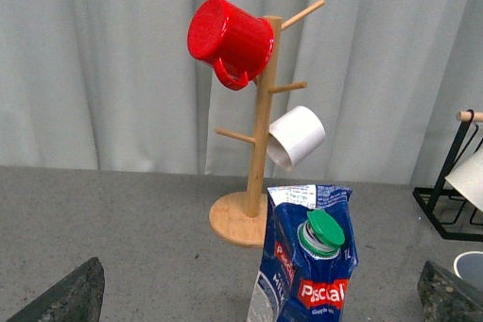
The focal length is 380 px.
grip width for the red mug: 9 centimeters.
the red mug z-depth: 38 centimeters.
